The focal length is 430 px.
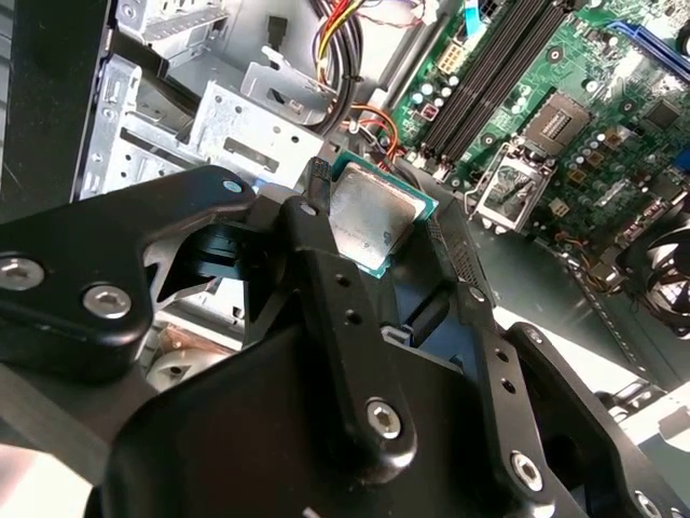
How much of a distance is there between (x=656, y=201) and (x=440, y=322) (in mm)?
354

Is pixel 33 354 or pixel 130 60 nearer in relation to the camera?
pixel 33 354

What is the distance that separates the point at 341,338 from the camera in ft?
0.25

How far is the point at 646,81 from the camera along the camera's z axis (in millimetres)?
318

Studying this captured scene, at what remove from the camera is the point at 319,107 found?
0.984 feet

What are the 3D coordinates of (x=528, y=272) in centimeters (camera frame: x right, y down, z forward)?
(14.9, 1.3, 34.2)

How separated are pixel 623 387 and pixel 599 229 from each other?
149 mm

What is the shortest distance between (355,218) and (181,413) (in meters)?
0.10

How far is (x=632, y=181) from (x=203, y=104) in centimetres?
35.2

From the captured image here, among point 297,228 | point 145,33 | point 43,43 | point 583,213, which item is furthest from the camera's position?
point 583,213

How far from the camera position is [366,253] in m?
0.16

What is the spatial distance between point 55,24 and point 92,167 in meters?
0.07

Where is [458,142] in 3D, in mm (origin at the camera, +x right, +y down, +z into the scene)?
(94, -93, 348)

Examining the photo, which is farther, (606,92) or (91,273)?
(606,92)

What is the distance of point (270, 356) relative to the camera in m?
0.07

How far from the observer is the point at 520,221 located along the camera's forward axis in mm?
365

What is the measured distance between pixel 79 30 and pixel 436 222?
16.6 centimetres

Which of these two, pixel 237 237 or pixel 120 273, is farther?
pixel 237 237

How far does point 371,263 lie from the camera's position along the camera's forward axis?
15.9 centimetres

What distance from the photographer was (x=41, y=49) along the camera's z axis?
180 mm

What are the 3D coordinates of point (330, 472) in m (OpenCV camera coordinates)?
(-0.002, 0.031, 0.062)

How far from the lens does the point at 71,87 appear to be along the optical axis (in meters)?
0.19

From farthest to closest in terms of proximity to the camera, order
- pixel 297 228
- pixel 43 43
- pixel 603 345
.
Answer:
pixel 603 345, pixel 43 43, pixel 297 228
